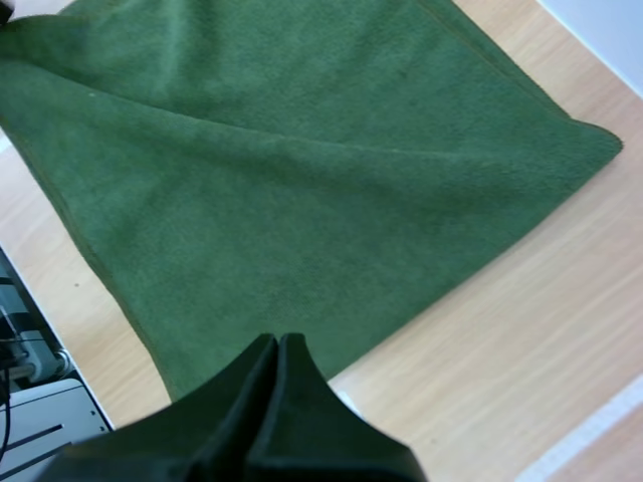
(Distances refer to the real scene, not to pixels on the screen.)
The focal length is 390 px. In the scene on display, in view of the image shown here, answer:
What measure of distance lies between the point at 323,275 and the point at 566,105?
216mm

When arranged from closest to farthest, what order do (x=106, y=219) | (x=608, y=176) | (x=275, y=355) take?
(x=275, y=355), (x=608, y=176), (x=106, y=219)

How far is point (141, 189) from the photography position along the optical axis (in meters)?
0.302

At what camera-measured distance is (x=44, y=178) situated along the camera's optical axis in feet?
1.029

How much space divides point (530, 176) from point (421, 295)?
0.379ft

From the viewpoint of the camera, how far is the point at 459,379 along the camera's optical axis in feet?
0.866

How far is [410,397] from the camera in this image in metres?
0.266

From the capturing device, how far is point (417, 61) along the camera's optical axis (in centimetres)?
29.5

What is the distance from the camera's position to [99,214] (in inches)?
11.95

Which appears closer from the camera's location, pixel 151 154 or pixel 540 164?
pixel 540 164

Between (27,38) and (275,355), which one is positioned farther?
(27,38)

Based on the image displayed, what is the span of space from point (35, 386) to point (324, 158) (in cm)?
88.9

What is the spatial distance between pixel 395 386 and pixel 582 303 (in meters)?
0.139

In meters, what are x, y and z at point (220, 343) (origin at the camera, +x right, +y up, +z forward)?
(-0.076, -0.072, 0.282)

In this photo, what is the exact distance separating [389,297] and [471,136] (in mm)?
132

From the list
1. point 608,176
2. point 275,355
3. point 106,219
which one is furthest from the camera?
point 106,219

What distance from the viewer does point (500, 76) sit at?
0.940 ft

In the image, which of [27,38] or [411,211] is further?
[27,38]

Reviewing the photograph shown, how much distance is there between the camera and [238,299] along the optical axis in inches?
11.22

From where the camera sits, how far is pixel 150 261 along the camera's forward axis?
29.5 centimetres

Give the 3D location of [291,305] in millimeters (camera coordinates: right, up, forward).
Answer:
(-24, -44, 280)

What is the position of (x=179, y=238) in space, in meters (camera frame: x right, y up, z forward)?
(-0.111, 0.005, 0.295)

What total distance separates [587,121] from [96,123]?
0.377m
